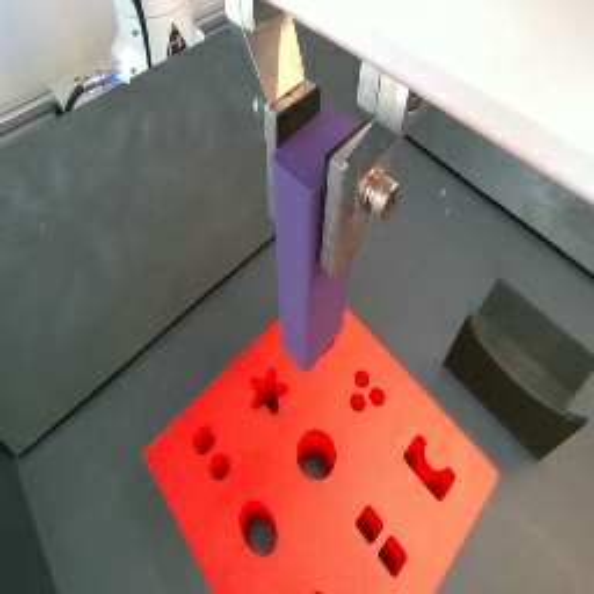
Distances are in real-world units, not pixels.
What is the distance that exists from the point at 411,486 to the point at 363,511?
4.6 cm

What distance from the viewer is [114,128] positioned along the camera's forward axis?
381 mm

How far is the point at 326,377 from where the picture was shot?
36.5 cm

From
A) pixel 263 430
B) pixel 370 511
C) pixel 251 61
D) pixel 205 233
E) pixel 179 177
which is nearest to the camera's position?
pixel 251 61

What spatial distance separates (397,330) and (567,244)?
262mm

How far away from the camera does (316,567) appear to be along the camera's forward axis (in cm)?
28.9

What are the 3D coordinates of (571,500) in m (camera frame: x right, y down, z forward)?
(0.280, 0.149, 0.357)

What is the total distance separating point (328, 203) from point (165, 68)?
0.35m

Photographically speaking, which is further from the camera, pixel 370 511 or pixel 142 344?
pixel 142 344

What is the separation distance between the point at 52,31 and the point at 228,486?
2.274 feet

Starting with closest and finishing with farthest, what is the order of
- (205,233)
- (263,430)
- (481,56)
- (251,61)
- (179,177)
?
(481,56) < (251,61) < (263,430) < (179,177) < (205,233)

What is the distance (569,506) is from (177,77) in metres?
0.53

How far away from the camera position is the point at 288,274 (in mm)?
164

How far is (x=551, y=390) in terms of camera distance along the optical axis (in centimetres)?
40.3

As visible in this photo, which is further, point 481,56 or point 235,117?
point 235,117

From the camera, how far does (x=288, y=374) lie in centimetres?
36.6

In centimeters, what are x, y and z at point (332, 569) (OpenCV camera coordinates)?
(3.4, 16.2, 28.9)

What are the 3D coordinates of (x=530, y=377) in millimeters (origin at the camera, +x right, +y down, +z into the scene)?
(274, 66, 411)

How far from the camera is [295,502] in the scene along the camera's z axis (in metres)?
0.31

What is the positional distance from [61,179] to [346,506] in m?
0.36

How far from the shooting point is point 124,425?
15.51 inches

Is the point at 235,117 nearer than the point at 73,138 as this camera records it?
No

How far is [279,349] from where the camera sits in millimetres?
379
